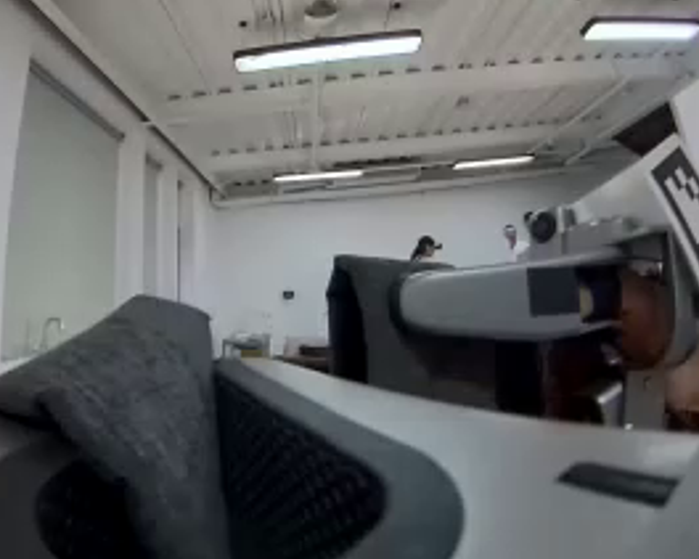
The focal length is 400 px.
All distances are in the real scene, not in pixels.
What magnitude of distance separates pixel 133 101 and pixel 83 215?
3.450 feet

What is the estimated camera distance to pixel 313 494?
87 mm

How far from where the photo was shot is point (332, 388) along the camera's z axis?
10.2 cm

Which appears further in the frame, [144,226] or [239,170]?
[239,170]

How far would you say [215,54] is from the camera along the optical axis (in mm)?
2495

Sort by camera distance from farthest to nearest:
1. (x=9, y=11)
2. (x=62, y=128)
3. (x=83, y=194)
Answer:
1. (x=83, y=194)
2. (x=62, y=128)
3. (x=9, y=11)

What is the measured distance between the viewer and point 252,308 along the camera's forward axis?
5.21 meters

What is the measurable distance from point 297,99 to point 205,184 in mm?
2109

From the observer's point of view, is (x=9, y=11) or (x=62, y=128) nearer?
(x=9, y=11)

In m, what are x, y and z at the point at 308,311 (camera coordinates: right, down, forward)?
(-0.506, 0.410, 5.301)

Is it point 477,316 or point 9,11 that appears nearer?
point 477,316

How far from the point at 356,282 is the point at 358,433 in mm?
95

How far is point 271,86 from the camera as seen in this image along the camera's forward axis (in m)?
3.17

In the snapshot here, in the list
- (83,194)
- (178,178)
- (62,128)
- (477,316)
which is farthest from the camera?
(178,178)

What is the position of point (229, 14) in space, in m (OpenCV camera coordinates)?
(-0.643, -1.640, 2.061)

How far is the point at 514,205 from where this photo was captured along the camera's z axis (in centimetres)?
560.2

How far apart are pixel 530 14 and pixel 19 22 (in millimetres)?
3413

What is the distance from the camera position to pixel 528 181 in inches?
223.15

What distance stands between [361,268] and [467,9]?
3.03 metres

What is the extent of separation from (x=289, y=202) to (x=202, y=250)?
1.34 metres

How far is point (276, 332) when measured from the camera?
17.251 ft

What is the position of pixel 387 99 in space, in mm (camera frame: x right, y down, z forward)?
(445, -1664, 3718)

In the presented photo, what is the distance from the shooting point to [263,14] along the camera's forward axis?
7.051ft
